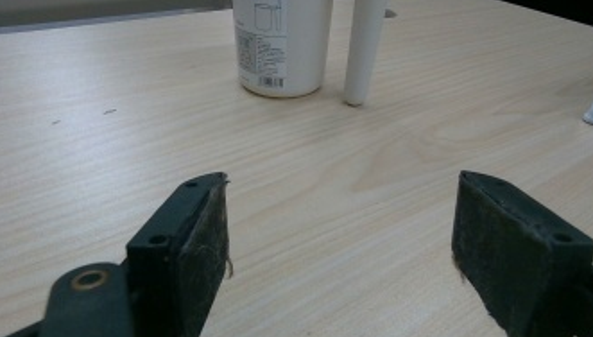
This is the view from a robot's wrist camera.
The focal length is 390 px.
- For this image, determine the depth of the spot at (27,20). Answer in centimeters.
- About 117.3cm.
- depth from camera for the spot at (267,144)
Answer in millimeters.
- About 248mm.
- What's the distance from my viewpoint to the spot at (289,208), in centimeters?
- About 19.8cm.
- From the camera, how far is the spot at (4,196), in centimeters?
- About 19.7cm.
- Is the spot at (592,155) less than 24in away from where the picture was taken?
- Yes.
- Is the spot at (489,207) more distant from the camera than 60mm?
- Yes.
